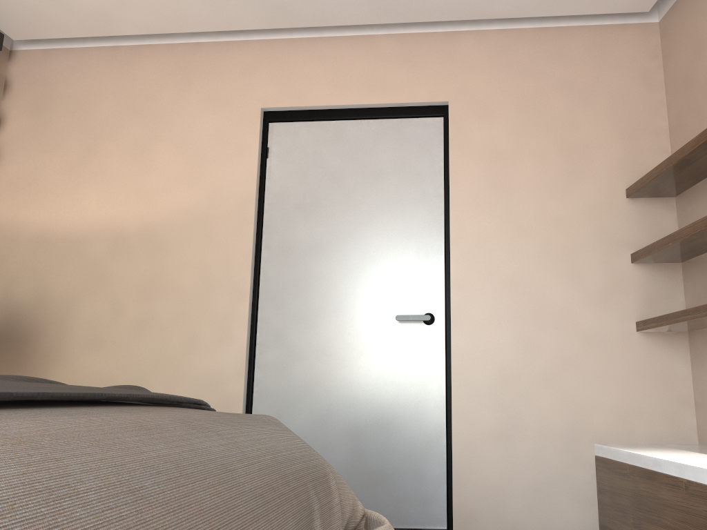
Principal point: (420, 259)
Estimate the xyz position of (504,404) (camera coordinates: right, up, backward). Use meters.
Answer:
(0.39, -0.67, -2.81)

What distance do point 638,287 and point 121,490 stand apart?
268 centimetres

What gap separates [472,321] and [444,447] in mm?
601

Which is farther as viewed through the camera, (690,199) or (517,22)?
(517,22)

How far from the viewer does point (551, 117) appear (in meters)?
3.10

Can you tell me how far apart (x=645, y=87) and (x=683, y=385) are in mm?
1488

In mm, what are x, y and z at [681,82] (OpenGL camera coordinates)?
(1259, 849, -2922)

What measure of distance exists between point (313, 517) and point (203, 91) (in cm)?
283

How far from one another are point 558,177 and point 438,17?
1031 mm

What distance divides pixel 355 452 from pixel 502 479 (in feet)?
2.28

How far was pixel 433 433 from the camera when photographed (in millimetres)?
2861

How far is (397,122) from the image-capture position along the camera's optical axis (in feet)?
10.5

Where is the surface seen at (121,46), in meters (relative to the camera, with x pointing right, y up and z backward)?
(-1.66, 1.18, -3.38)

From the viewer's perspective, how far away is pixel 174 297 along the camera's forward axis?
305cm

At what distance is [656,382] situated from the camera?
2781 mm

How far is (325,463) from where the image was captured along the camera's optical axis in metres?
1.24

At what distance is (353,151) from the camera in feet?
10.5

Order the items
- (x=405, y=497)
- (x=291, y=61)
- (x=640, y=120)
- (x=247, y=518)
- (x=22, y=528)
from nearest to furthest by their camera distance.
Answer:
(x=22, y=528) < (x=247, y=518) < (x=405, y=497) < (x=640, y=120) < (x=291, y=61)

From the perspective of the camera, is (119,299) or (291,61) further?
(291,61)

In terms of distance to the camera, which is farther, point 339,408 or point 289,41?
point 289,41

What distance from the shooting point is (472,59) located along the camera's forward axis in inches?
126

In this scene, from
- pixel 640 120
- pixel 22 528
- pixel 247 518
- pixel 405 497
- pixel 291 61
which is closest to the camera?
pixel 22 528

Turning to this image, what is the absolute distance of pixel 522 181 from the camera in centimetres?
304
